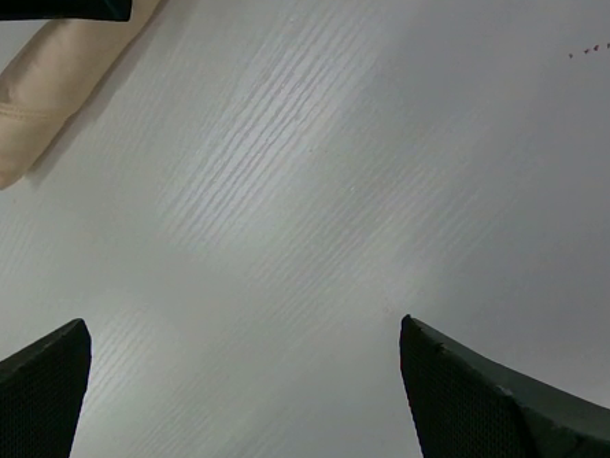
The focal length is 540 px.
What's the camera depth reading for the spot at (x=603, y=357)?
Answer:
Looking through the camera, the spot at (x=603, y=357) is about 9.1 inches away.
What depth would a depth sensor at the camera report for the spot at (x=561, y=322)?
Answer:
The depth of the spot at (x=561, y=322) is 9.2 inches.
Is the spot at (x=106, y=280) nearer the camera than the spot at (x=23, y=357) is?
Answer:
no
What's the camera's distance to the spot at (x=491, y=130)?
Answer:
The distance from the camera to the spot at (x=491, y=130) is 9.2 inches.
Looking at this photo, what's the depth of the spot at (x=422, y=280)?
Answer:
The distance from the camera to the spot at (x=422, y=280) is 9.9 inches.
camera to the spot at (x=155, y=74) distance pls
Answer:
Relative to the camera, the spot at (x=155, y=74) sits at a depth of 11.3 inches.
